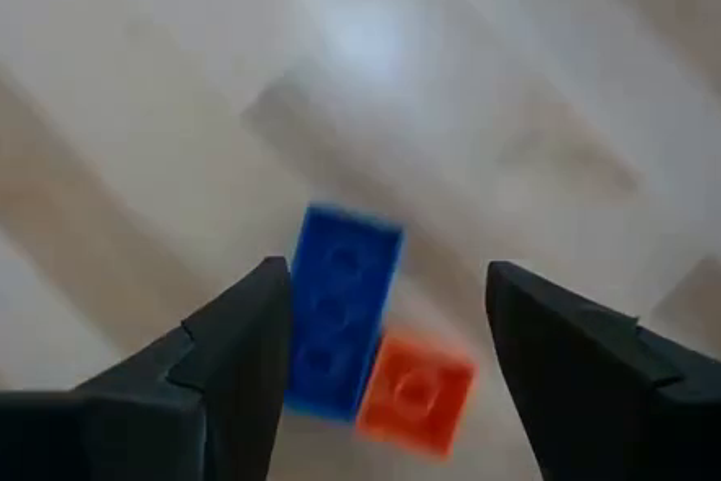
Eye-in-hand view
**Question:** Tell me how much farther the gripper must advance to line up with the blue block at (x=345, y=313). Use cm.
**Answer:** About 4.5 centimeters, forward only.

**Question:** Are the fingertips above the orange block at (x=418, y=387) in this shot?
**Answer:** Yes.

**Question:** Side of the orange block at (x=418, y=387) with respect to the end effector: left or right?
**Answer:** Right!

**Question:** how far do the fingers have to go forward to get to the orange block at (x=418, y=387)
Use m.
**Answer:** 0.037 meters or so.

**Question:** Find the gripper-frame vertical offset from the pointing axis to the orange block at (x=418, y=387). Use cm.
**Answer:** Shift 6.0 centimeters down.

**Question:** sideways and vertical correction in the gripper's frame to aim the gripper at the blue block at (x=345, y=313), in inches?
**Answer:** Move the gripper 0.4 inches left and 1.5 inches down.

